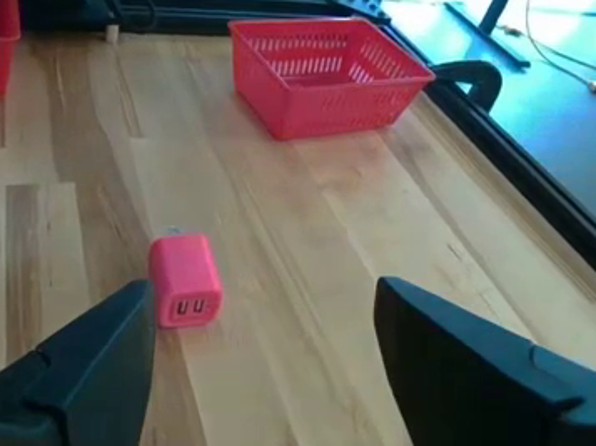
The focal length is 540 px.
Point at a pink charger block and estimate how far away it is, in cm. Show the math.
Location: (186, 279)
Edge pixels: (179, 235), (193, 326)
Size in the image = sqrt((193 - 179)^2 + (326 - 235)^2) = 92 px
True size: about 5.0 cm
Distance = focal length * true size / size in the image = 540 * 5.0 / 92 = 29.3 cm
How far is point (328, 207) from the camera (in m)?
0.401
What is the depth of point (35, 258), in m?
0.318
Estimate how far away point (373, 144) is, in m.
0.475
